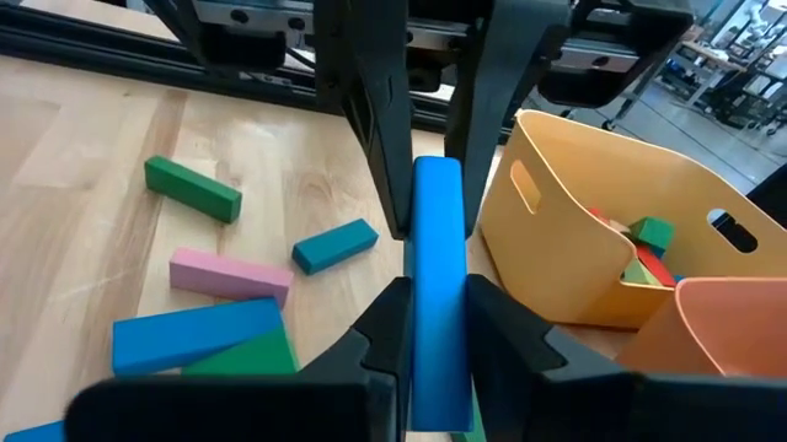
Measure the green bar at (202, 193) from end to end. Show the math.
Physical span ≈ 7.6 cm
Edges: (145, 168), (239, 209)
Apparent span = sqrt((239 - 145)^2 + (209 - 168)^2) = 103 px
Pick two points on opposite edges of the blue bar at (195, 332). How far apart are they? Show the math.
Physical span ≈ 2.9 cm
Edges: (192, 310), (200, 358)
Apparent span = sqrt((200 - 192)^2 + (358 - 310)^2) = 49 px
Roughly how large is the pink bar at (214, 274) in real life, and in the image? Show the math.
Physical span ≈ 7.2 cm
Edges: (170, 265), (287, 290)
Apparent span = sqrt((287 - 170)^2 + (290 - 265)^2) = 120 px
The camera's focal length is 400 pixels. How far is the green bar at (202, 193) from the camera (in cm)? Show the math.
Distance = focal length * physical span / apparent span = 400 * 7.6 / 103 = 29.5 cm
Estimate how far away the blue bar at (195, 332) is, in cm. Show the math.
Distance = focal length * physical span / apparent span = 400 * 2.9 / 49 = 23.7 cm
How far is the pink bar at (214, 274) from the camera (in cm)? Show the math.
Distance = focal length * physical span / apparent span = 400 * 7.2 / 120 = 24.0 cm
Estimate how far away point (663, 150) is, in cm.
44.3
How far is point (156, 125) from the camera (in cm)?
37.0
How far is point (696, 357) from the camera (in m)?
0.205
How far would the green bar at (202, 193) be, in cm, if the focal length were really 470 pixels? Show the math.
Distance = focal length * physical span / apparent span = 470 * 7.6 / 103 = 34.7 cm
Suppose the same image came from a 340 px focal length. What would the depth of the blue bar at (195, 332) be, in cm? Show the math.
Distance = focal length * physical span / apparent span = 340 * 2.9 / 49 = 20.1 cm
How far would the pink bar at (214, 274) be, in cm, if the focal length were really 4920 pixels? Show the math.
Distance = focal length * physical span / apparent span = 4920 * 7.2 / 120 = 295.2 cm
